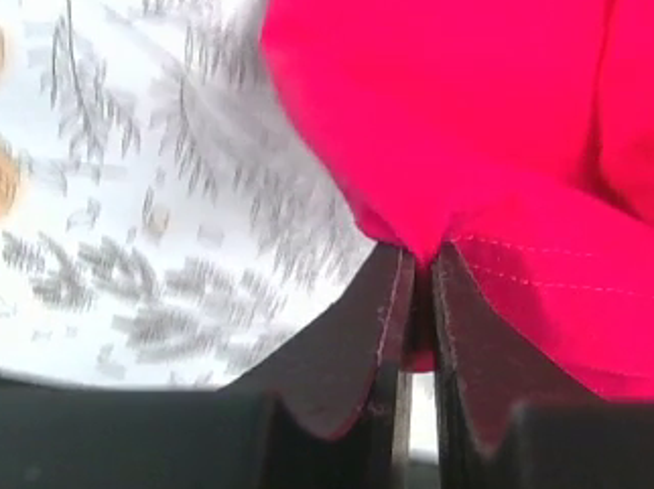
Out of the spot at pixel <137, 449> and the spot at pixel <256, 21>, which is closer in?
Answer: the spot at pixel <137, 449>
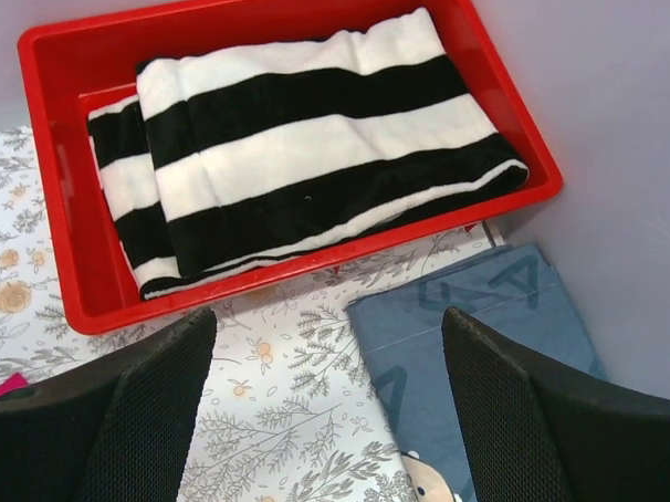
Out of the spot at pixel <596, 411> and the spot at pixel <205, 480>, which is closer in?
Answer: the spot at pixel <596, 411>
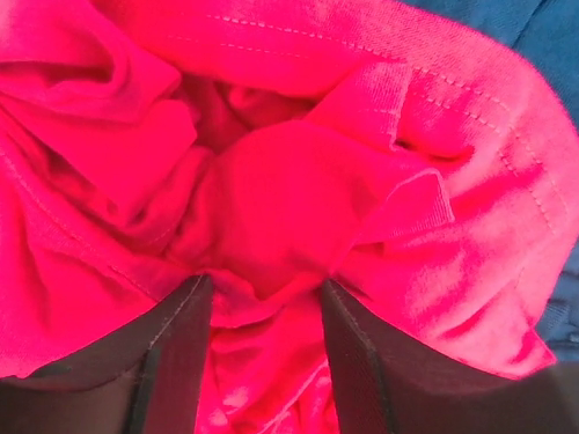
Out of the spot at pixel <497, 314> and the spot at pixel <35, 176>, which is closer in?
Answer: the spot at pixel <35, 176>
